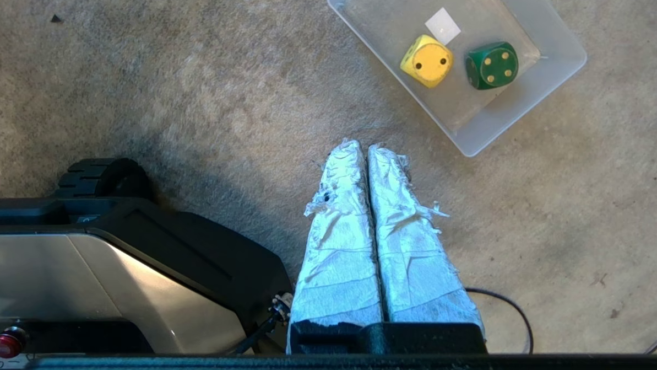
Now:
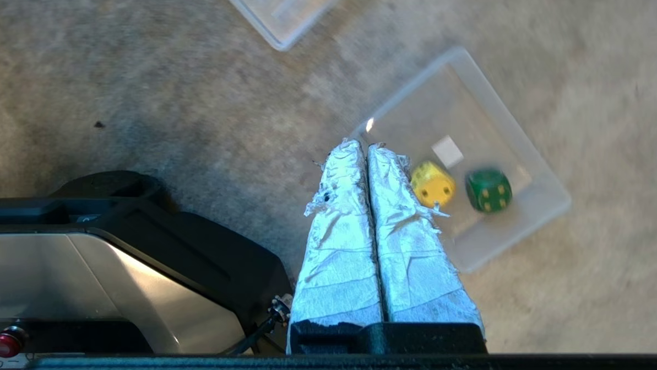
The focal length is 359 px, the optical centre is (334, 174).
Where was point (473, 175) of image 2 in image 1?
[473, 49]
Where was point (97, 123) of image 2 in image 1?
[56, 22]
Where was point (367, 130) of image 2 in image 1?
[348, 4]
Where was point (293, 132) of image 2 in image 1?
[270, 15]
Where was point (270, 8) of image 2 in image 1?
out of view
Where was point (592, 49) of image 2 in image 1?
out of view
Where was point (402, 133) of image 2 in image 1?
[391, 7]
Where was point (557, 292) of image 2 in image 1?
[576, 193]
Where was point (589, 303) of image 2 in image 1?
[612, 205]
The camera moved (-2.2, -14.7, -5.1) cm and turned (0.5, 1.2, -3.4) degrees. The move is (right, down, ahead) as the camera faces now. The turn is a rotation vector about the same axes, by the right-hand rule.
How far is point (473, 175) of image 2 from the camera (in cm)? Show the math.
Match in image 1: (473, 49)
Lens distortion: small
Without the rotation = (473, 49) rotated by (-0.5, -1.2, 3.4) degrees = (471, 62)
Parallax in y = 62 - 175 = -113 px
Pixels from centre = 62 - 174 = -112 px
Depth = (focal length · move down - pixels from centre · move ahead) / parallax = (359 · (-14.7) - (-112) · (-5.1)) / (-113) = (-5277.3 - 571.2) / (-113) = -5848.5 / (-113) = 51.8 cm
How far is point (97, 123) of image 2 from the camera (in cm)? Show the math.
Match in image 1: (56, 22)
Lens distortion: small
Without the rotation = (56, 22) rotated by (-0.5, -1.2, 3.4) degrees = (55, 7)
Parallax in y = 7 - 123 = -116 px
Pixels from centre = 7 - 174 = -167 px
Depth = (focal length · move down - pixels from centre · move ahead) / parallax = (359 · (-14.7) - (-167) · (-5.1)) / (-116) = (-5277.3 - 851.7) / (-116) = -6129 / (-116) = 52.8 cm
